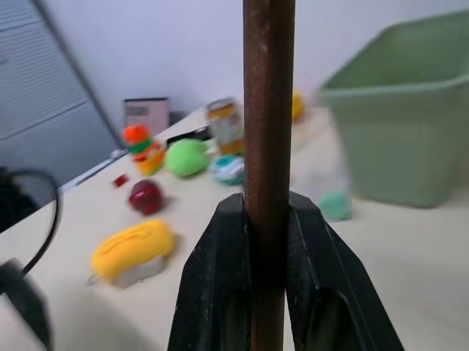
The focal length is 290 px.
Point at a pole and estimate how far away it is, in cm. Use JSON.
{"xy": [269, 18], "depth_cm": 6.6}
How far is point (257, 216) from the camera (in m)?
0.08
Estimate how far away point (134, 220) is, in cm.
49.7
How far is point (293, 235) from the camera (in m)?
0.07
